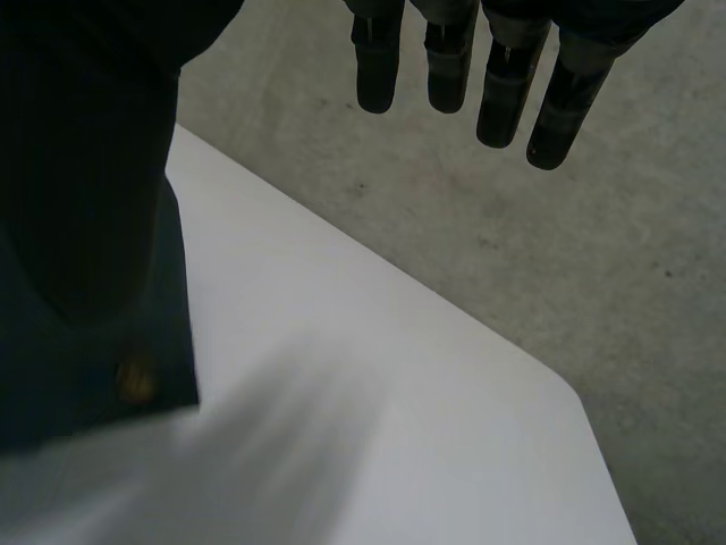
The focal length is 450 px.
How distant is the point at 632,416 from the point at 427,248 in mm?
410

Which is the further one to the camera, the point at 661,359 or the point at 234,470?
the point at 661,359

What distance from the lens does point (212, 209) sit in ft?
1.71

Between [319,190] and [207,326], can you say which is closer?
[207,326]

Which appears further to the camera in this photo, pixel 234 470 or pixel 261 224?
pixel 261 224

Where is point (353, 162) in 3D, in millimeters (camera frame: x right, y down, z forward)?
(-9, -162, 684)

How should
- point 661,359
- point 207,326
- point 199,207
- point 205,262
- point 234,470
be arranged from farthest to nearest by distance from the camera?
1. point 661,359
2. point 199,207
3. point 205,262
4. point 207,326
5. point 234,470

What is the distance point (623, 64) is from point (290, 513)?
0.63 m

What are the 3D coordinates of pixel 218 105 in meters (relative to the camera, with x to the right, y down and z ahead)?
(-0.224, -0.261, 0.709)

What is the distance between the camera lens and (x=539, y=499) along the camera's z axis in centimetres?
39.2

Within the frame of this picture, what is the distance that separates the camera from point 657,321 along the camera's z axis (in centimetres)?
63.7

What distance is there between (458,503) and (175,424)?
21.3cm

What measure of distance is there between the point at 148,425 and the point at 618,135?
63.1 centimetres

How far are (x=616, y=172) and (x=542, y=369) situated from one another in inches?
11.87

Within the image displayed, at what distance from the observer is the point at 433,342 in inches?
21.39

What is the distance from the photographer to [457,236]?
2.220ft

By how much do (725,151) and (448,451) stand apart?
52.8 cm

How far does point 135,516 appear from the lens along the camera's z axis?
0.678 feet

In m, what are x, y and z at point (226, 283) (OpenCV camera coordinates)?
(-0.121, 0.013, 0.408)

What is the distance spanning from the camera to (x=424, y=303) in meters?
0.64

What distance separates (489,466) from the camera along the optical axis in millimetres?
391

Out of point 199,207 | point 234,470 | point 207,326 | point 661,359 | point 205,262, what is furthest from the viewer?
point 661,359

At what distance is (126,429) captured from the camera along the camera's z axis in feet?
0.79
